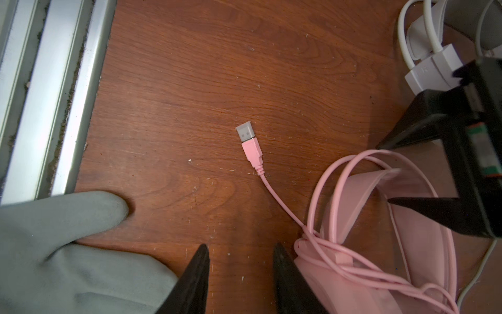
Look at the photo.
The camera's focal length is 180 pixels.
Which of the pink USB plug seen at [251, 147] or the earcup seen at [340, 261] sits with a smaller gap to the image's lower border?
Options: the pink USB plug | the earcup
the earcup
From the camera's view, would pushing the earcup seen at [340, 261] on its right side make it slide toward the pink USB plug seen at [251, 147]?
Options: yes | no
yes
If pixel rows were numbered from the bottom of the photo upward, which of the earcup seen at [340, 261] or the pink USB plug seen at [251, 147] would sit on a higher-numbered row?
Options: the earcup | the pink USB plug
the pink USB plug
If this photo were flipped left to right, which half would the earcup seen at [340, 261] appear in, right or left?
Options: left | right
left
